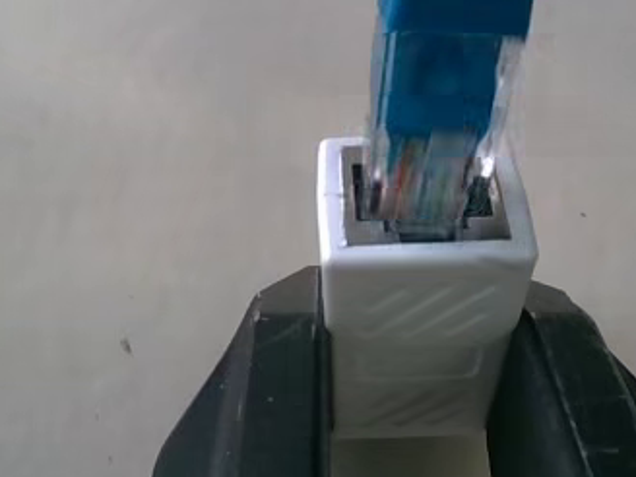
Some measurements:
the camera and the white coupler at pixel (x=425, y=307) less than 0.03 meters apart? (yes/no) no
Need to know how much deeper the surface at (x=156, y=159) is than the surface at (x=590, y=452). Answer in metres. 0.058 meters
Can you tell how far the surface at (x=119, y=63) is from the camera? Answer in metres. 0.130 meters
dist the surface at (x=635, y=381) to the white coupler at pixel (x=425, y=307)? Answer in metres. 0.021 meters
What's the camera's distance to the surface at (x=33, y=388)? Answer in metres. 0.102 meters
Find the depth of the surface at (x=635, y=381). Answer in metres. 0.071 meters
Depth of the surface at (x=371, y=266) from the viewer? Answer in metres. 0.074 meters
